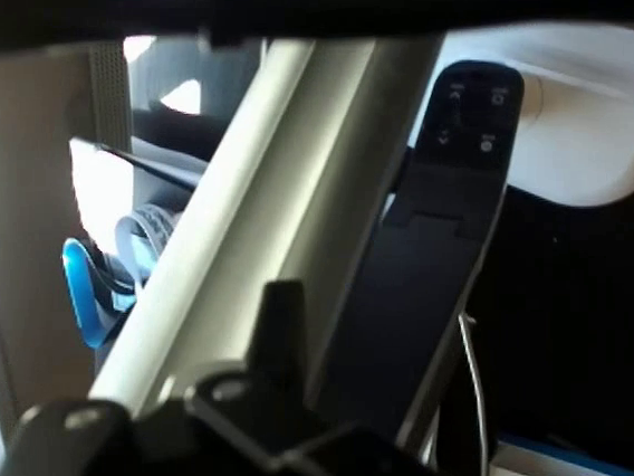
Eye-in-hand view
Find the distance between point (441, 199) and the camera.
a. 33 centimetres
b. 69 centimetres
a
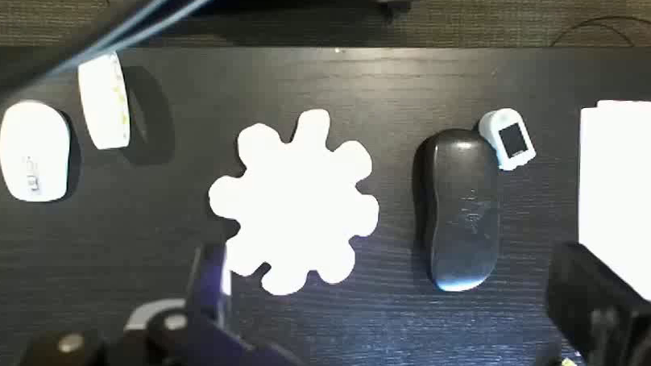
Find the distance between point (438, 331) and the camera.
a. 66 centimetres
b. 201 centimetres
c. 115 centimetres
a
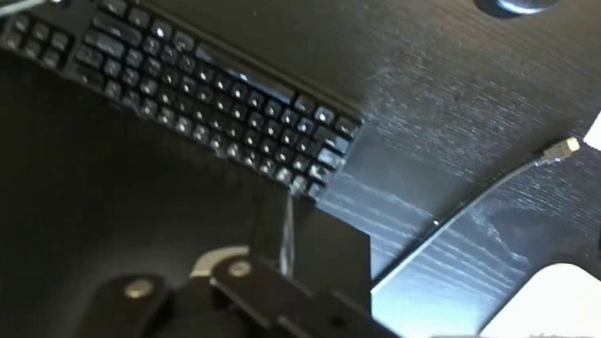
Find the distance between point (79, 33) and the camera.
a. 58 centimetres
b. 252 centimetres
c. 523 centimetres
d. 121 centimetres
a
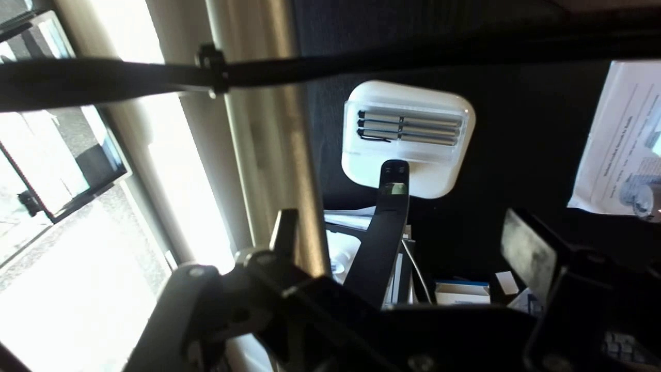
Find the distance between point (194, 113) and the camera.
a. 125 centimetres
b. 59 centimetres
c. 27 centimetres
b
